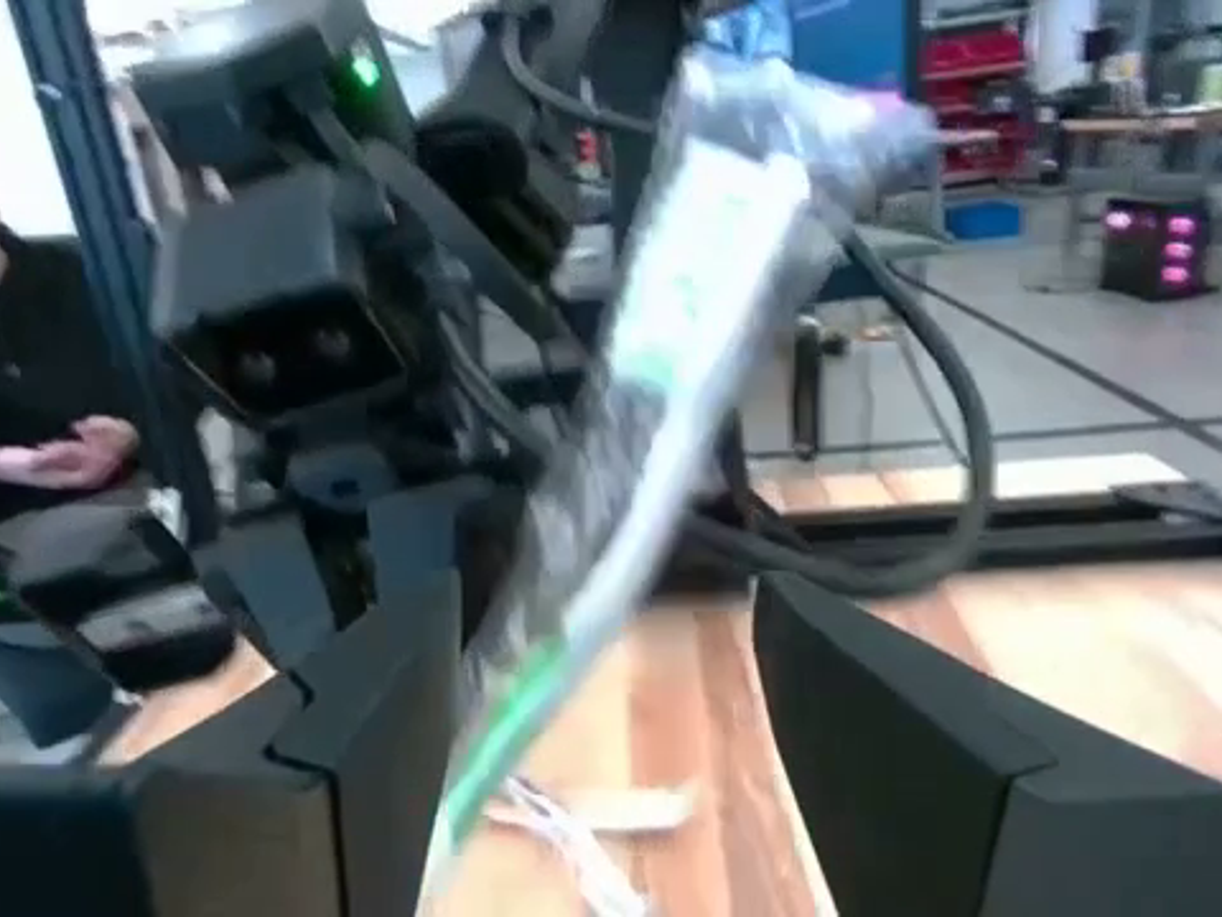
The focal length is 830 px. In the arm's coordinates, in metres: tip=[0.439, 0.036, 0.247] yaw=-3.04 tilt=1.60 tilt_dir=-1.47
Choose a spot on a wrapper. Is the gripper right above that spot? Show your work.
Wrapper: at (780, 149)
Where the gripper would land: (610, 601)
Gap right in the picture ≈ 0.028 m
Gap up in the picture ≈ 0.011 m
Picture right, in the arm's axes = (cos(yaw), sin(yaw)) = (cos(-3.04), sin(-3.04)) = (-0.995, -0.101)
Picture up, in the arm's axes = (-sin(yaw), cos(yaw)) = (0.101, -0.995)
Move = gap right × picture right + gap up × picture up = 0.028 × (-0.995, -0.101) + 0.011 × (0.101, -0.995) = (-0.027, -0.014) m
New position = tip + move = (0.439, 0.036) + (-0.027, -0.014) = (0.412, 0.022) m
Length of the move = √((-0.027)² + (-0.014)²) = 0.030 m
Lined up (within 0.02 m)? 0.030 ≥ 0.02, so no
